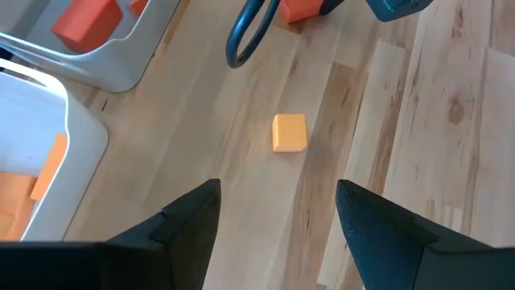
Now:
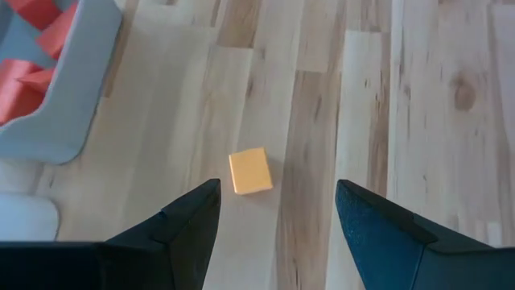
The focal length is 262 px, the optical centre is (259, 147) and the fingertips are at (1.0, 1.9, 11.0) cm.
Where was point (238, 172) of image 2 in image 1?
[281, 129]
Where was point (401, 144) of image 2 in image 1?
[404, 139]
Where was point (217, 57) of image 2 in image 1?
[271, 34]
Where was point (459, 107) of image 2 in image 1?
[451, 120]
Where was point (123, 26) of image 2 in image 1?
out of view
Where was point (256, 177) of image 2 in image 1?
[294, 137]
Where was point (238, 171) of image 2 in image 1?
[281, 128]
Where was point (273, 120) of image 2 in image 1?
[309, 97]
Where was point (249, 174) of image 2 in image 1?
[290, 133]
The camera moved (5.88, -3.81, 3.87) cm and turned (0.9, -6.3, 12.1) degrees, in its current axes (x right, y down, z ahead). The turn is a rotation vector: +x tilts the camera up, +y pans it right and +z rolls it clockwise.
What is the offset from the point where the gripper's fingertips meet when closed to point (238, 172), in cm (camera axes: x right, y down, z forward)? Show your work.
Same point in image 1: (281, 129)
Lens distortion: small
Without the rotation = (281, 129) rotated by (-0.9, 6.3, -12.1) degrees = (306, 126)
Parallax in x = 306 - 238 = 68 px
Pixels from centre = 306 - 259 = 47 px
Depth = (focal length * move right - pixels from centre * move ahead) / parallax = (262 * 5.88 - 47 * 3.87) / 68 = (1540.56 - 181.89) / 68 = 1358.67 / 68 = 20.0 cm
Right of the camera = (x - centre x) * depth / focal length = (238 - 259) * 20.0 / 262 = -1.6 cm
Down from the camera = (y - centre y) * depth / focal length = (172 - 147) * 20.0 / 262 = 1.9 cm
Offset = (right, down, depth) - fingertips = (-1.6, 1.9, 20.0) - (1.0, 1.9, 11.0) = (-2.6, 0.0, 9.0) cm
Between the fingers? no
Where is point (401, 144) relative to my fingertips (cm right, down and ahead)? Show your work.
Same point in image 1: (404, 139)
Lens distortion: small
Without the rotation = (404, 139) rotated by (-0.9, 6.3, -12.1) degrees = (439, 107)
Parallax in x = 439 - 401 = 38 px
Pixels from centre = 439 - 259 = 180 px
Depth = (focal length * move right - pixels from centre * move ahead) / parallax = (262 * 5.88 - 180 * 3.87) / 38 = (1540.56 - 696.6) / 38 = 843.96 / 38 = 22.2 cm
Right of the camera ≈ 12.2 cm
Down from the camera ≈ -0.2 cm
Offset = (right, down, depth) - fingertips = (12.2, -0.2, 22.2) - (1.0, 1.9, 11.0) = (11.2, -2.1, 11.2) cm
Between the fingers? no
